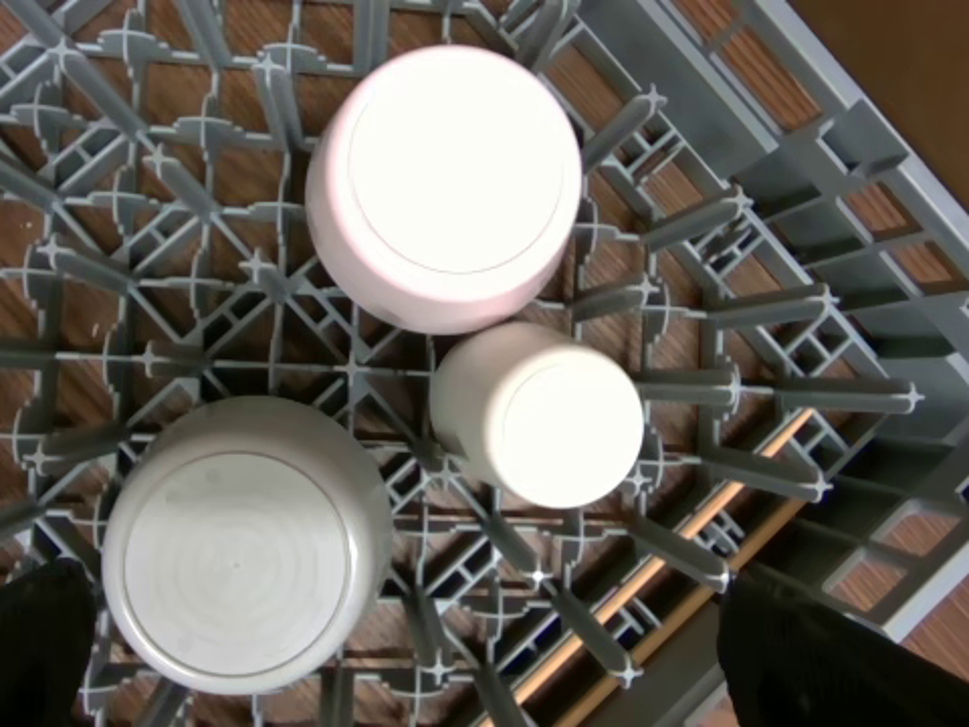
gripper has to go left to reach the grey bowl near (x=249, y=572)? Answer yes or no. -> Yes.
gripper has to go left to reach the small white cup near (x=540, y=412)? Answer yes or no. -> No.
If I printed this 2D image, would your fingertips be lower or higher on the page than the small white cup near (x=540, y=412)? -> Lower.
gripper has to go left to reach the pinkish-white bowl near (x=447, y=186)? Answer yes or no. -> No.
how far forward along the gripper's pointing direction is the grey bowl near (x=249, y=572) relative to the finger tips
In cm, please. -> 10.7
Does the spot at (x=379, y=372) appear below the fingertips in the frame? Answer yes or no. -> No.
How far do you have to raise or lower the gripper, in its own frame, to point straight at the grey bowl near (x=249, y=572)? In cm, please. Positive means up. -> -9.8
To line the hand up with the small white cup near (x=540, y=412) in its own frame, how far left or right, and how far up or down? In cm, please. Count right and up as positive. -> [4.5, -4.1]
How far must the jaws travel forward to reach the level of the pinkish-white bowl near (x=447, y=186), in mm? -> 177
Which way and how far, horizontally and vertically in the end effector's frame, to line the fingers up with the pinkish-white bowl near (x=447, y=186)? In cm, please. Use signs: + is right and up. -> [1.4, 2.4]
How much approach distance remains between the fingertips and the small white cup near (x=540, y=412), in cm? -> 12.3
